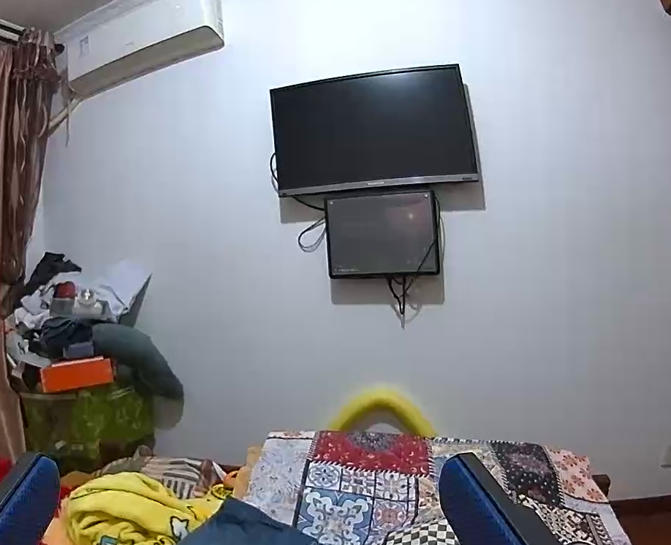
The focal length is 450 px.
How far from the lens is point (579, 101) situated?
145.7cm

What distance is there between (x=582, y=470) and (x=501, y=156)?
1.087 metres

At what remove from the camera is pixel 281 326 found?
1.723 metres

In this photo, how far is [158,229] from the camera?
1.840 metres

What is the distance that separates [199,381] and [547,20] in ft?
6.939

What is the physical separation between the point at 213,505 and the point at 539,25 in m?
1.928

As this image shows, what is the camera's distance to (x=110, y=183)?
1905 mm

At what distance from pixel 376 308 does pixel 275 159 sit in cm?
66.2

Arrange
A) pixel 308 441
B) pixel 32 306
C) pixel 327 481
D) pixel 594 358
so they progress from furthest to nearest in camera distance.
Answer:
pixel 32 306 → pixel 594 358 → pixel 308 441 → pixel 327 481

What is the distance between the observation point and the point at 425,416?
1598mm

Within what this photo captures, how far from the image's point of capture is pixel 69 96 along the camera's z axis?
1944 mm

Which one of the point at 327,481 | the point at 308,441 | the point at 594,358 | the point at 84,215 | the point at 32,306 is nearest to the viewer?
the point at 327,481

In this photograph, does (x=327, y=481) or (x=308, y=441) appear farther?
(x=308, y=441)

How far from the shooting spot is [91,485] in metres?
0.610

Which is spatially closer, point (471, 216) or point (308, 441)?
point (308, 441)

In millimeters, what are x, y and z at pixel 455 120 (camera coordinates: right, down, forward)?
(443, -541, 1512)

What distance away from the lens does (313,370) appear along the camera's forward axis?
5.553 feet

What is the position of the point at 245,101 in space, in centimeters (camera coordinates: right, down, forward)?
(-34.4, -71.3, 174.8)

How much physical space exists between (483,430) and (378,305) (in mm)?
619

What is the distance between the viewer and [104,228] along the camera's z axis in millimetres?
1909

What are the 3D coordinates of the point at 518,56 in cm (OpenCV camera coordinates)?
(73.9, -83.9, 150.5)

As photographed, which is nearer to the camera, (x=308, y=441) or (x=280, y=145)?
(x=308, y=441)

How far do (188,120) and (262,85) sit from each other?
0.365 metres
